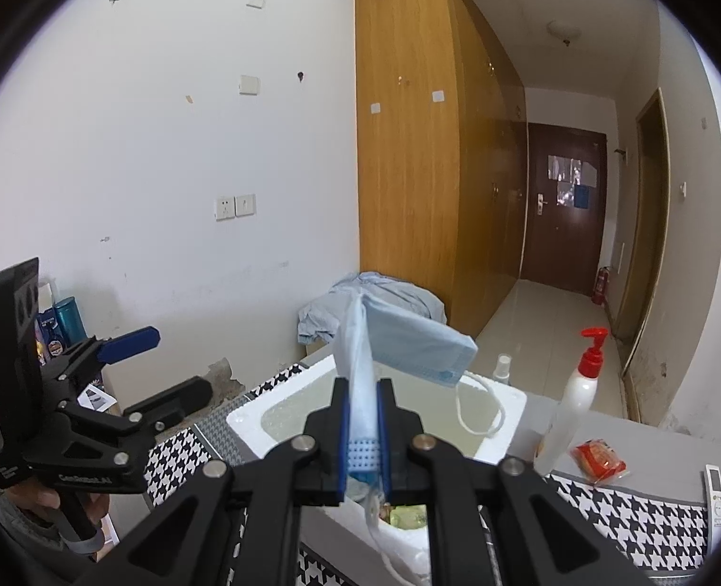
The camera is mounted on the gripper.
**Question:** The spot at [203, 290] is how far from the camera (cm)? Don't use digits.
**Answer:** one hundred one centimetres

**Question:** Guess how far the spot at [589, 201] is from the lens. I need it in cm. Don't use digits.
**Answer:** two hundred fifty-three centimetres

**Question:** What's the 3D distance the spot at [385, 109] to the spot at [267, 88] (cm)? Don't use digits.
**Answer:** sixty-two centimetres

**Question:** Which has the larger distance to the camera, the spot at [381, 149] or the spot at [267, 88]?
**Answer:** the spot at [381, 149]

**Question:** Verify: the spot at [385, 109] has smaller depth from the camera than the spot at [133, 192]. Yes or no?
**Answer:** no

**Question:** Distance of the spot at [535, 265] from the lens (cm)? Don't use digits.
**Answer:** three hundred twenty-three centimetres

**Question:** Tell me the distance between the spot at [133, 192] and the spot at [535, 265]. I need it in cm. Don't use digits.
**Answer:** three hundred ninety-one centimetres

